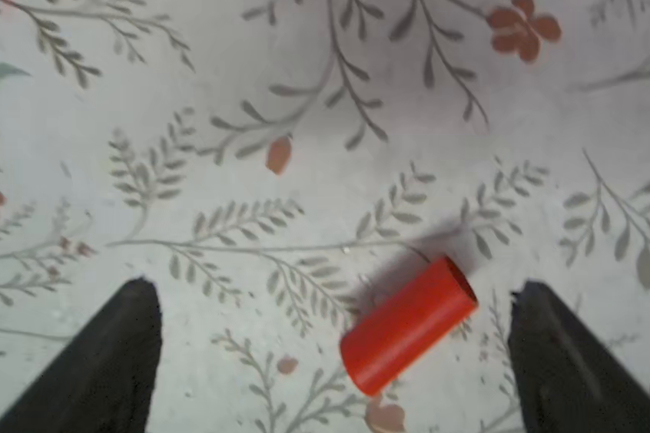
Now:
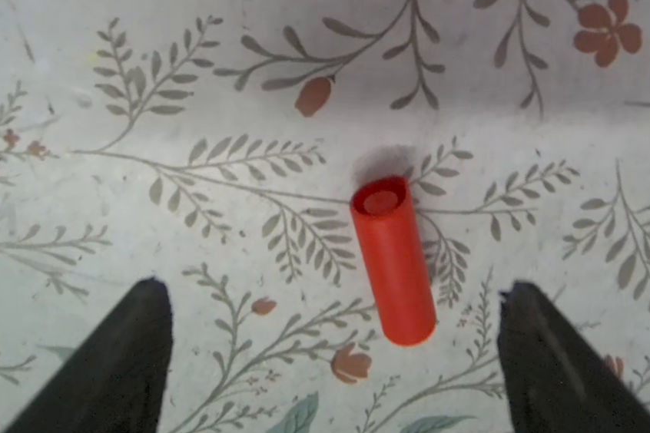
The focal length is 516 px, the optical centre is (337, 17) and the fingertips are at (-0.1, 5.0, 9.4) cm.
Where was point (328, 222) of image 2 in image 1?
[322, 269]
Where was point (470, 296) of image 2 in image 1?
[482, 324]
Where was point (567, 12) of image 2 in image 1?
[476, 22]
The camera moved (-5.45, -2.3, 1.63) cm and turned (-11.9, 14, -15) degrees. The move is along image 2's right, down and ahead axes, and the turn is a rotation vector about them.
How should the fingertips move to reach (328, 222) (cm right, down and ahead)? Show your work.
Same point in image 1: (322, 269)
Lens distortion: small
Without the rotation = (322, 269) rotated by (11.9, -14, 15) degrees = (149, 129)
Disparity in x = 149 − 328 = -179 px
Pixels from centre = 149 − 337 = -188 px
Depth = (focal length × move right − pixels from centre × move ahead) / disparity = (516 × (-5.45) − (-188) × 1.63) / (-179) = (-2812.2 − (-306.44)) / (-179) = -2505.76 / (-179) = 14.0 cm
Right of the camera ≈ -0.2 cm
Down from the camera ≈ 5.2 cm
Offset = (right, down, depth) − fingertips = (-0.2, 5.2, 14.0) − (-0.1, 5.0, 9.4) = (-0.1, 0.2, 4.6) cm
Between the fingers? no
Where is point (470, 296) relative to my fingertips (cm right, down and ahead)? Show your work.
Same point in image 1: (482, 324)
Lens distortion: small
Without the rotation = (482, 324) rotated by (11.9, -14, 15) degrees = (285, 197)
Disparity in x = 285 − 470 = -185 px
Pixels from centre = 285 − 337 = -52 px
Depth = (focal length × move right − pixels from centre × move ahead) / disparity = (516 × (-5.45) − (-52) × 1.63) / (-185) = (-2812.2 − (-84.76)) / (-185) = -2727.44 / (-185) = 14.7 cm
Right of the camera ≈ 3.8 cm
Down from the camera ≈ 7.4 cm
Offset = (right, down, depth) − fingertips = (3.8, 7.4, 14.7) − (-0.1, 5.0, 9.4) = (3.9, 2.4, 5.3) cm
Between the fingers? no
